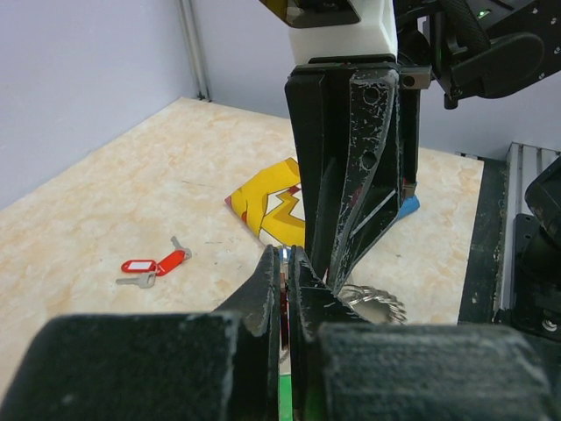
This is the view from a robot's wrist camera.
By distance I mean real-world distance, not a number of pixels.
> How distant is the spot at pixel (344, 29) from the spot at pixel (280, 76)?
64.7 cm.
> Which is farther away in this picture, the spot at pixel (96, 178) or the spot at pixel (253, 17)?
The spot at pixel (253, 17).
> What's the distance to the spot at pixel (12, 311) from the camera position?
42.4 cm.
